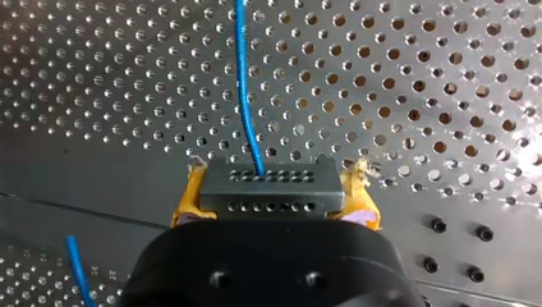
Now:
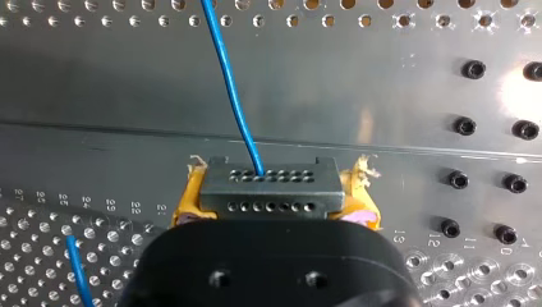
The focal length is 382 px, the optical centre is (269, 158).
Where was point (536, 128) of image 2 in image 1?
[483, 274]
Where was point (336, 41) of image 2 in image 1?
hidden
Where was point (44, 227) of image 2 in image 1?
[92, 294]
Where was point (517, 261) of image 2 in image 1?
out of view
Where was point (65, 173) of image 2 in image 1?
[117, 254]
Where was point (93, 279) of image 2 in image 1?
out of view
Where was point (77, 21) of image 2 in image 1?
[145, 145]
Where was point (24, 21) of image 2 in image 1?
[104, 138]
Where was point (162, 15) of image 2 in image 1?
[211, 151]
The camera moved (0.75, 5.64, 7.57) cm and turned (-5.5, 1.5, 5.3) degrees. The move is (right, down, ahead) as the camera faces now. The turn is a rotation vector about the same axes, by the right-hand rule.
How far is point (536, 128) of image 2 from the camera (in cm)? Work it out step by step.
Match in image 1: (483, 274)
Lens distortion: small
With the camera's turn undone = (483, 274) rotated by (5.5, -1.5, -5.3) degrees = (473, 215)
Shift in y = 215 − 128 = 87 px
Pixels from centre = 215 − 158 = 57 px
Depth = (focal length × move down − pixels from centre × move ahead) / shift = (382 × 5.64 − 57 × 7.57) / 87 = (2154.48 − 431.49) / 87 = 1722.99 / 87 = 19.8 cm
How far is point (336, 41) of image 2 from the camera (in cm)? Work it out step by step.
Match in image 1: hidden, so can't triangulate
Depth ≈ 21.6 cm
